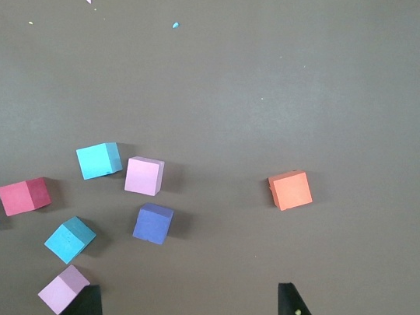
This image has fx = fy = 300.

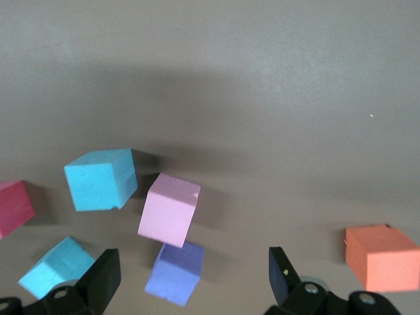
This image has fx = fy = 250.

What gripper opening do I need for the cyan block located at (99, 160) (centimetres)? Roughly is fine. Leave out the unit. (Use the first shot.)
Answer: 8
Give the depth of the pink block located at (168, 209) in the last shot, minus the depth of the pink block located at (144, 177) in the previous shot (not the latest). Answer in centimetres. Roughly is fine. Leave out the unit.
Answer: -26
